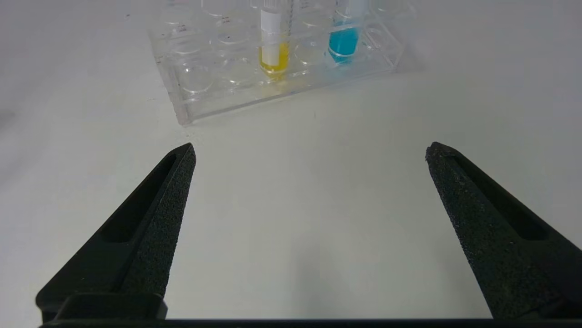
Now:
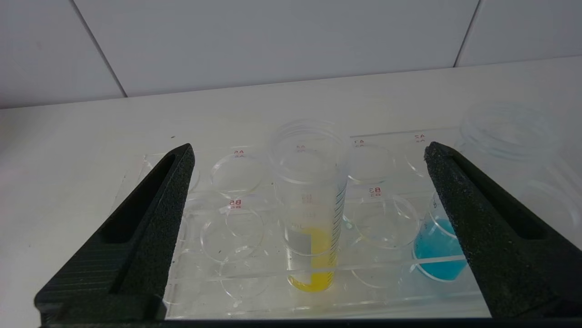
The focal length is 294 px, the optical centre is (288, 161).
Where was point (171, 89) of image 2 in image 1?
out of view
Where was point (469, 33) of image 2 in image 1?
out of view
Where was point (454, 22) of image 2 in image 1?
out of view
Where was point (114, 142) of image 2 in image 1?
[69, 27]
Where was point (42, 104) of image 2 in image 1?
out of view
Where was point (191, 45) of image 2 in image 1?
out of view
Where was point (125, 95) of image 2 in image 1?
out of view
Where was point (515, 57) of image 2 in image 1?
out of view
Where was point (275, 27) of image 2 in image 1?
out of view
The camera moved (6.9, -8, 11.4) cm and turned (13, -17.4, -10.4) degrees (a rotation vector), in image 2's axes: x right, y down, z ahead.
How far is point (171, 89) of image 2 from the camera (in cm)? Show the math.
Same point in image 1: out of view, so can't triangulate
Depth ≈ 35.7 cm
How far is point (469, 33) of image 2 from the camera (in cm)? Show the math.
Same point in image 1: out of view, so can't triangulate
Depth ≈ 32.4 cm
